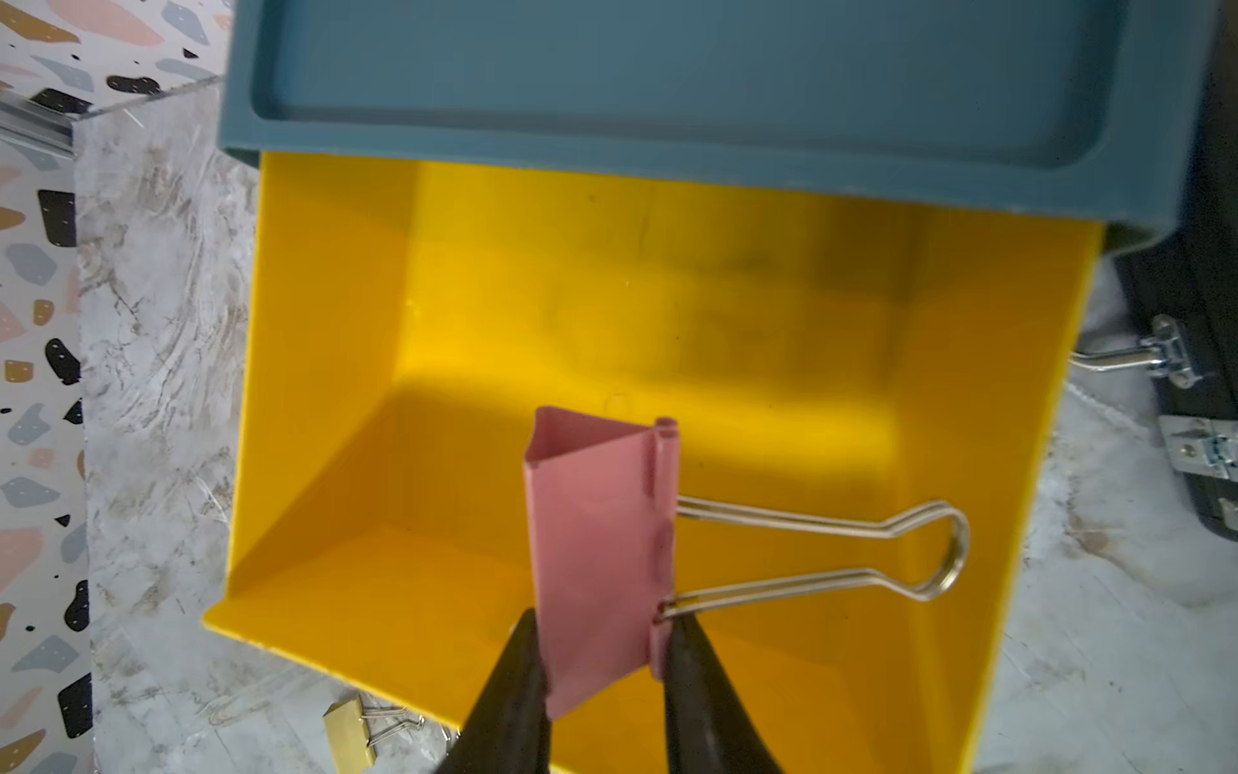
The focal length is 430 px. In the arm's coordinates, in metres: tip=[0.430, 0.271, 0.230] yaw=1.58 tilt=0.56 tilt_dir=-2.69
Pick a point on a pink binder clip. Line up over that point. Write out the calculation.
Pink binder clip: pixel (598, 536)
Where the gripper would land: (613, 631)
Gap right in the image ≈ 0.001 m
Gap up in the image ≈ 0.024 m
Image right, in the arm's axes = (cos(yaw), sin(yaw)) = (cos(1.58), sin(1.58)) = (-0.009, 1.000)
Image up, in the arm's axes = (-sin(yaw), cos(yaw)) = (-1.000, -0.009)
Move = gap right * image right + gap up * image up = 0.001 * (-0.009, 1.000) + 0.024 * (-1.000, -0.009) = (-0.024, 0.001) m
Target = tip + move = (0.430, 0.271) + (-0.024, 0.001) = (0.406, 0.272) m
Length of the move = sqrt((-0.024)^2 + 0.001^2) = 0.024 m
Already lined up (within 0.02 m)? 0.024 >= 0.02, so no
